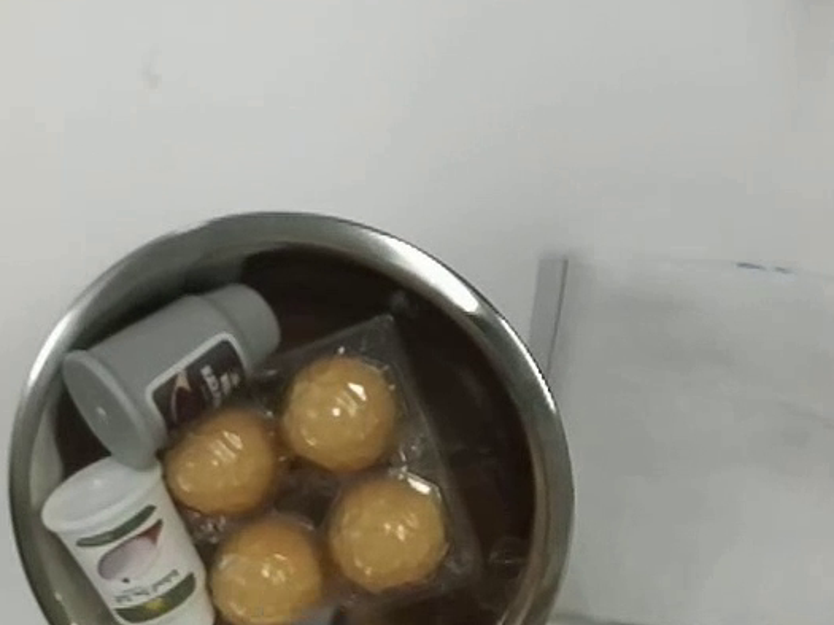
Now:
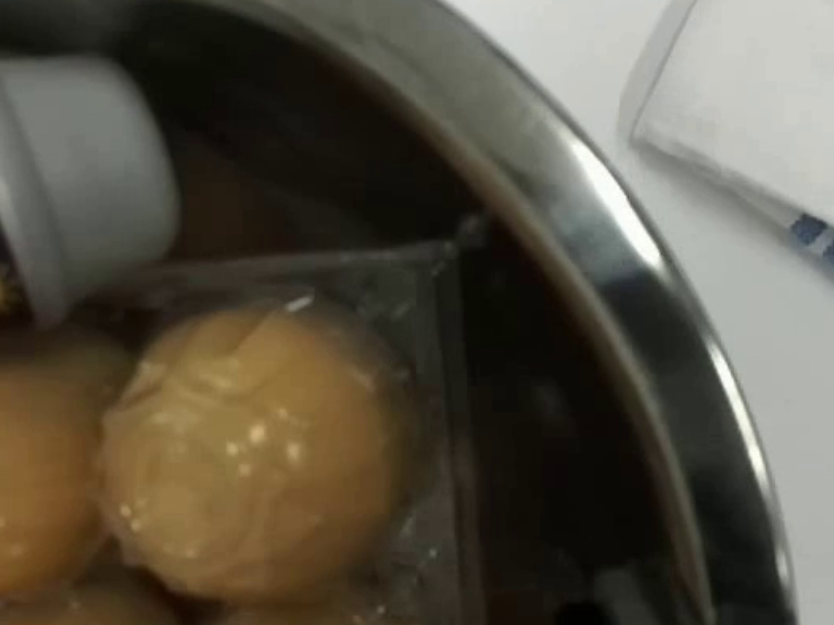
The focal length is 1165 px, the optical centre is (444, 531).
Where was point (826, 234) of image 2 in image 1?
out of view
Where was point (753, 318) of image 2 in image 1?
out of view
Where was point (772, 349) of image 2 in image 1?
out of view
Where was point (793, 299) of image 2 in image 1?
out of view
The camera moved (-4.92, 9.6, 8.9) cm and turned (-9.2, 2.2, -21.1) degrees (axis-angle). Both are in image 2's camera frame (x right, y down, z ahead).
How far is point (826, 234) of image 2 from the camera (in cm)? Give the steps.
In image 1: out of view, so can't triangulate
Depth ≈ 39.0 cm
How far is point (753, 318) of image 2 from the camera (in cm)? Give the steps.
In image 1: out of view, so can't triangulate
Depth ≈ 41.3 cm
